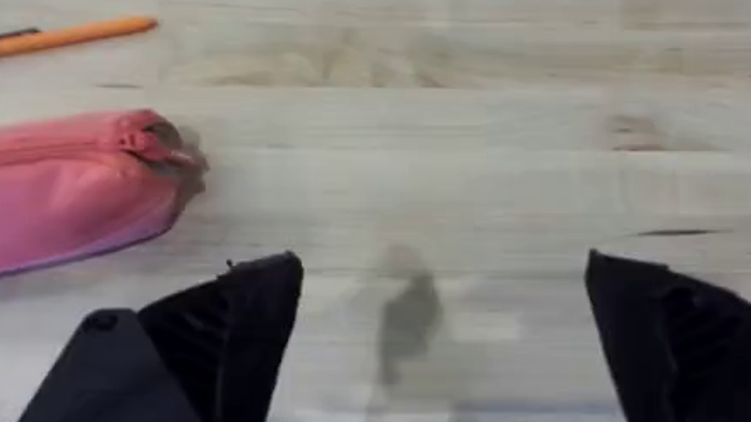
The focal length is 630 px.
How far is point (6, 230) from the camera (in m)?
0.378
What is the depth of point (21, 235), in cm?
38.1
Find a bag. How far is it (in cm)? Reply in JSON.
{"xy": [23, 196], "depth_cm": 36.5}
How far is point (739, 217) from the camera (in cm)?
43.5
